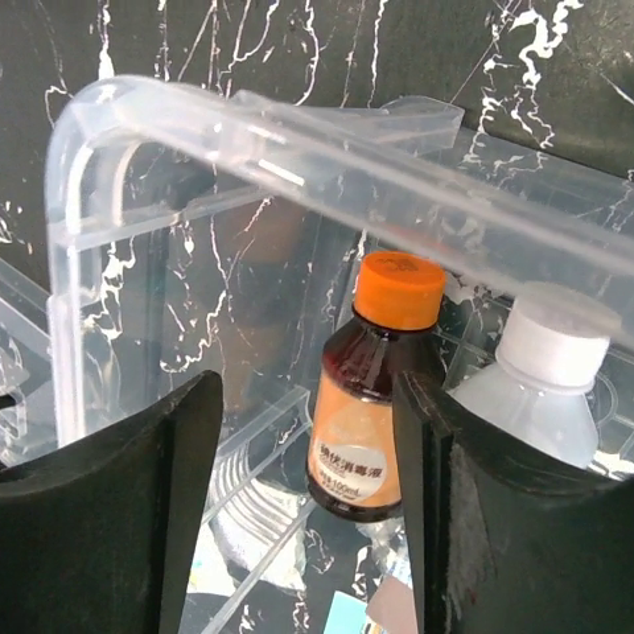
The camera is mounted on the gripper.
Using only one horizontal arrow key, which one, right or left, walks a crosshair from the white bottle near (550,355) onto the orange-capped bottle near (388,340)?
left
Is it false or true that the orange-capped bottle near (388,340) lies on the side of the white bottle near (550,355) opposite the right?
true
